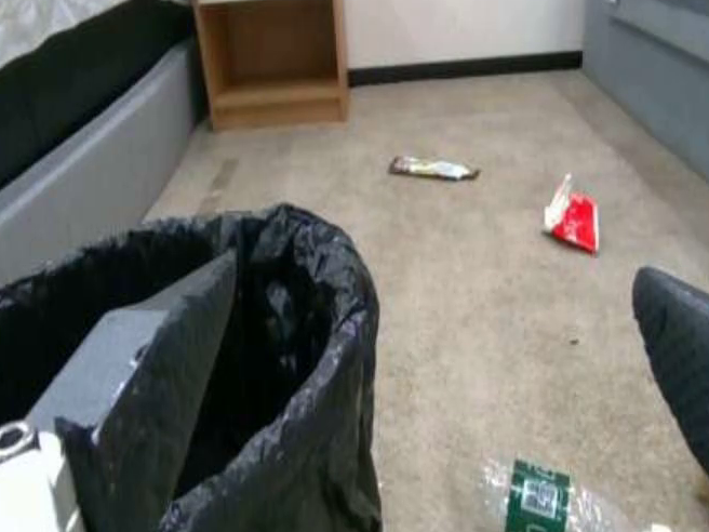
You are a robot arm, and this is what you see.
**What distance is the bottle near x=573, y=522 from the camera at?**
Close to 51.5 cm.

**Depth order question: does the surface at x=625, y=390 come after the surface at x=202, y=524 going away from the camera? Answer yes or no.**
yes

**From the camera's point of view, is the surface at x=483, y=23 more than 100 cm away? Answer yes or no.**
yes

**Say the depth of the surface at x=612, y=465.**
I'd estimate 57.4 cm.

